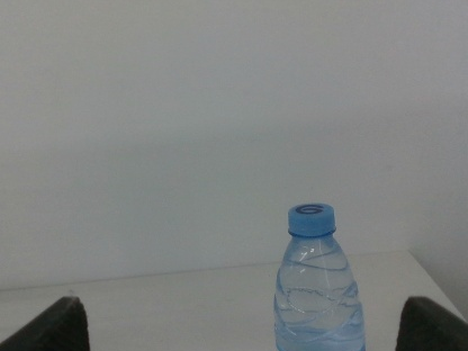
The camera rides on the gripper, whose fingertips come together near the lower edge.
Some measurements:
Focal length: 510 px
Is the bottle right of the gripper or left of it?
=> right
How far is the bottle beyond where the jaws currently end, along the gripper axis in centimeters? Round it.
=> 20 cm
